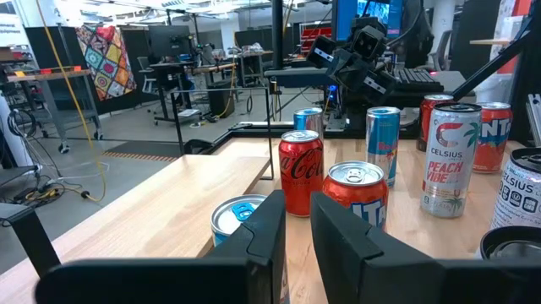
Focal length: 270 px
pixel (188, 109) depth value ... 187.1 in
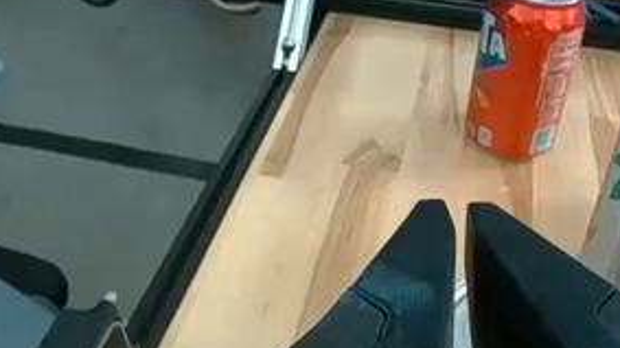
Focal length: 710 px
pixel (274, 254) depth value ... 16.6 in
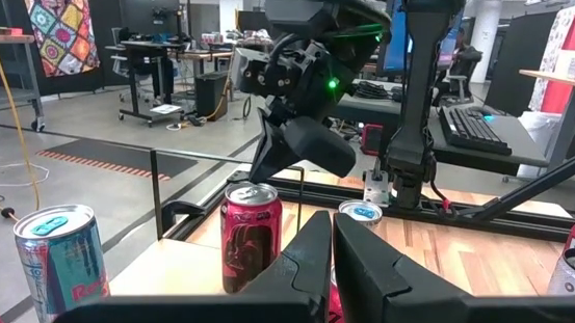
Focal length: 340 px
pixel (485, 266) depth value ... 20.6 in
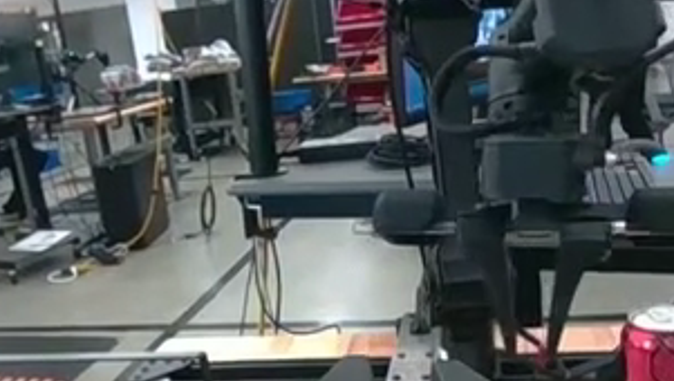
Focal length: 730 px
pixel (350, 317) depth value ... 122.2 in
